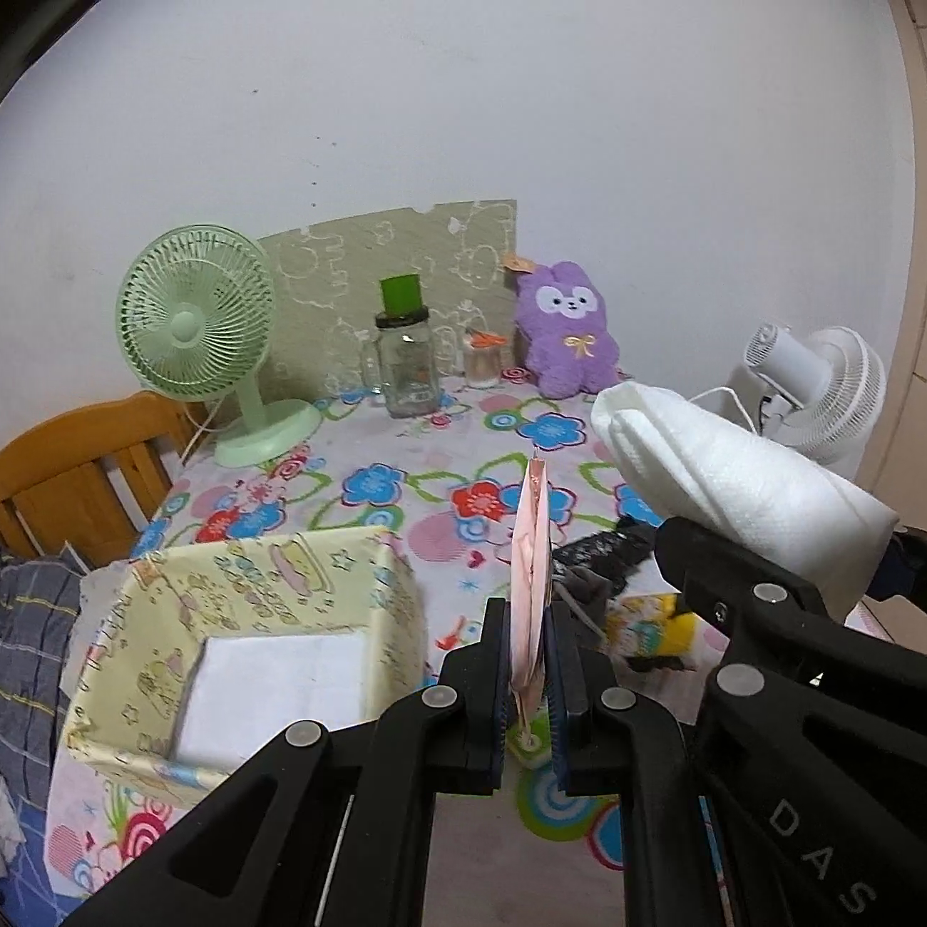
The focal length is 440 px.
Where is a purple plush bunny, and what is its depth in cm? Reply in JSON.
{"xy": [566, 335], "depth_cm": 58.3}
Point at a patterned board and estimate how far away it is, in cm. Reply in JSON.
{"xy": [403, 264], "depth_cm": 58.6}
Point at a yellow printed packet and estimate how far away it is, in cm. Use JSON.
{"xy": [661, 624], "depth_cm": 24.6}
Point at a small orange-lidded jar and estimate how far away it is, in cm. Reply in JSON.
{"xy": [483, 356], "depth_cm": 61.6}
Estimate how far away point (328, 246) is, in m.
0.536
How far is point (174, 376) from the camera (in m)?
0.378
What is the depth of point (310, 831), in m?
0.045
